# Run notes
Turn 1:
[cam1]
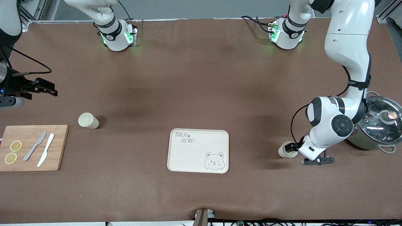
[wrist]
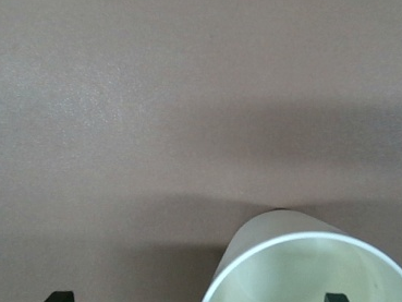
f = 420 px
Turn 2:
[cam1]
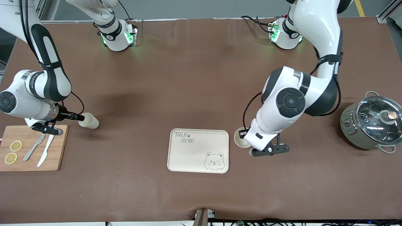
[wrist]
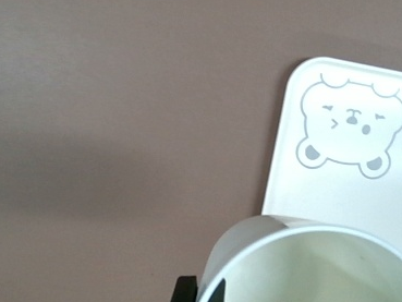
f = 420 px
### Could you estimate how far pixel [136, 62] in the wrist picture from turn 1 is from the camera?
about 215 millimetres

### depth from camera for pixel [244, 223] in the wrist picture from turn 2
about 202 millimetres

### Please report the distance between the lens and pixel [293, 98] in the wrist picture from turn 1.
about 211 millimetres

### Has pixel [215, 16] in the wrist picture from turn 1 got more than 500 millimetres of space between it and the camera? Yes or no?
no

